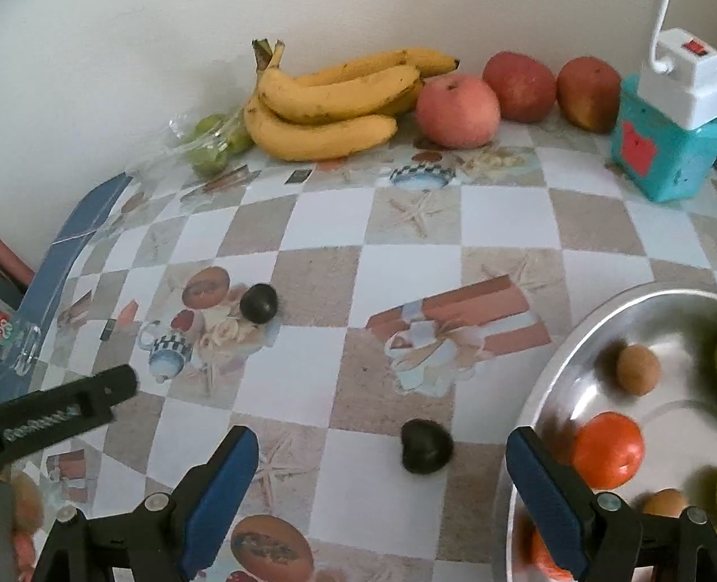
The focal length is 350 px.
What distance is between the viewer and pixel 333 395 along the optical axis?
0.190 m

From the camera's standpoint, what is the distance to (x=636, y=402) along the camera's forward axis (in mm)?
136

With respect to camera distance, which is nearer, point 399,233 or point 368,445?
point 368,445

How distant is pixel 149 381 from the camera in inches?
9.29

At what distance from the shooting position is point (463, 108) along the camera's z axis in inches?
9.53

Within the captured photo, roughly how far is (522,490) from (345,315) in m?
0.150

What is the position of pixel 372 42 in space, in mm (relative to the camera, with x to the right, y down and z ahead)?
(11, -292, 332)

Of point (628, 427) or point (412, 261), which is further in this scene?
point (412, 261)

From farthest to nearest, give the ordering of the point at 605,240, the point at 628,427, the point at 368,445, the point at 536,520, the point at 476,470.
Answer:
the point at 605,240 > the point at 368,445 > the point at 476,470 > the point at 628,427 > the point at 536,520

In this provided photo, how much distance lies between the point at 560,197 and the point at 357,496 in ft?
0.796

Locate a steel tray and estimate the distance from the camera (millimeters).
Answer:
[666, 292], 132 millimeters

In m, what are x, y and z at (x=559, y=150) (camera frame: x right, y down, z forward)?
(0.173, -0.131, 0.256)

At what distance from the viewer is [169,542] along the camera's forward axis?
0.176ft

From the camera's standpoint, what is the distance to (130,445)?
208mm

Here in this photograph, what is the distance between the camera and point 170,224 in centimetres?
34.4

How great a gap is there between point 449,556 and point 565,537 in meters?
0.098

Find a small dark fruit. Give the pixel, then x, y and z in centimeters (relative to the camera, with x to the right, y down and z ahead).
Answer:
(425, 446), at (3.0, 6.9, 14.2)

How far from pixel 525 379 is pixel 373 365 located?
0.085 metres

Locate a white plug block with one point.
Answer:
(692,87)

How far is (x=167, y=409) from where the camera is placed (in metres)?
0.217
